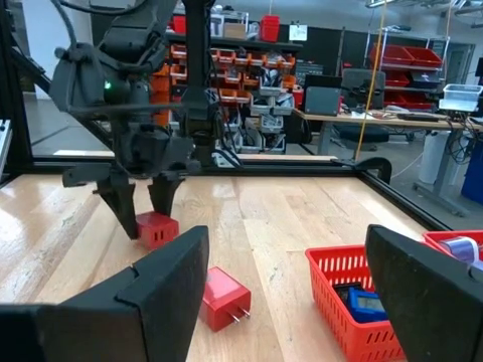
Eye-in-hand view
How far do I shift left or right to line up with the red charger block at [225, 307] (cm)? Left: 3.9 centimetres.
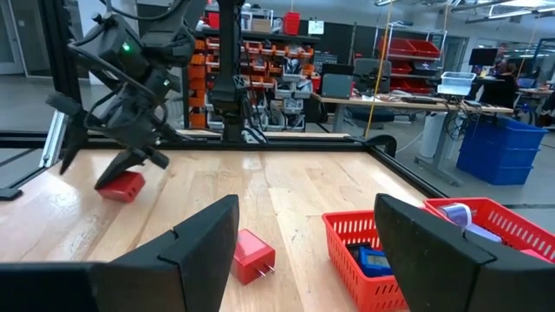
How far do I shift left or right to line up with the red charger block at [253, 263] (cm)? Left: 3.9 centimetres.
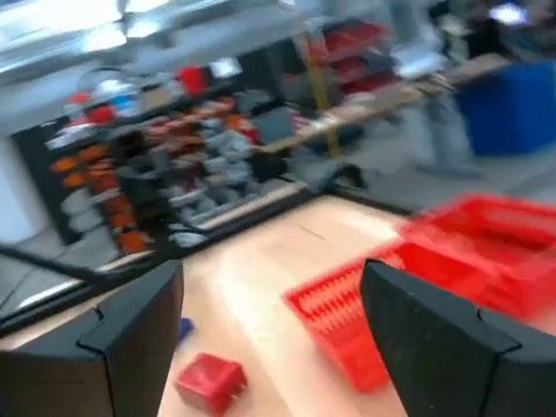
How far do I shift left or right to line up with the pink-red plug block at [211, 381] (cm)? Left: 3.1 centimetres.
